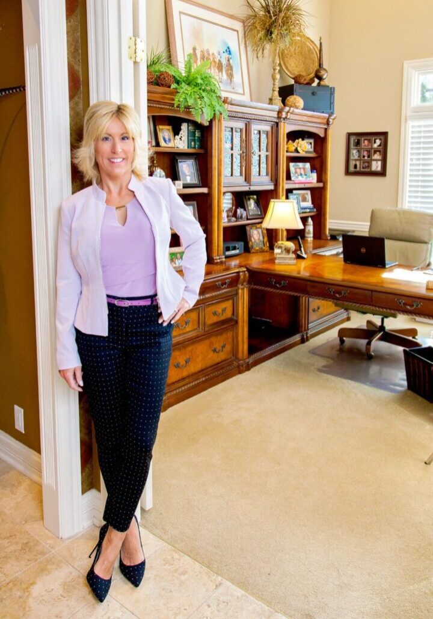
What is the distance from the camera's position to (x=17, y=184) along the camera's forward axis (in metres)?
2.47

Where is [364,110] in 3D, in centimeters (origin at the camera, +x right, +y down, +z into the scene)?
(154, -208, 595)

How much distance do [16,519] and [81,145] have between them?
1.63 m

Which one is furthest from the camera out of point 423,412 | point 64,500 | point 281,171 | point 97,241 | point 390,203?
point 390,203

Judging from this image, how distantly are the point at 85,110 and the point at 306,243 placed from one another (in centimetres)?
345

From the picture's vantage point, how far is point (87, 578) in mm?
2111

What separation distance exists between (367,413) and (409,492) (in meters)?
0.92

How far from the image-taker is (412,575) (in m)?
2.20

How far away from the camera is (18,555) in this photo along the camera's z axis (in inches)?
89.7

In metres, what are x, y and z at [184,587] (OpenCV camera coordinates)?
(-0.12, 1.03, 2.12)

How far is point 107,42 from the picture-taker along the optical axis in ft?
6.90

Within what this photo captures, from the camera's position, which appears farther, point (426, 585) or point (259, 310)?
point (259, 310)

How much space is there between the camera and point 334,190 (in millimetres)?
6320

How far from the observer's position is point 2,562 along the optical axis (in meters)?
2.24

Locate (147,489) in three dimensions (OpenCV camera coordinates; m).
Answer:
(-0.31, 0.81, 2.57)

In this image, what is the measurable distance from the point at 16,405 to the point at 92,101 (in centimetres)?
148

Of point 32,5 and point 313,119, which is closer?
point 32,5

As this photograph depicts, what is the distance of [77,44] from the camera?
216 centimetres

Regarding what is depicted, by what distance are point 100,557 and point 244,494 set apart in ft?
2.83

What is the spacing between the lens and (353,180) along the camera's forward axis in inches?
242

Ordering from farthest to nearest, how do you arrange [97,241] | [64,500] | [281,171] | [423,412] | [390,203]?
1. [390,203]
2. [281,171]
3. [423,412]
4. [64,500]
5. [97,241]

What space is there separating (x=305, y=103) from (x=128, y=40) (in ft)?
10.8

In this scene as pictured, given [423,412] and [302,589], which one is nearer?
[302,589]
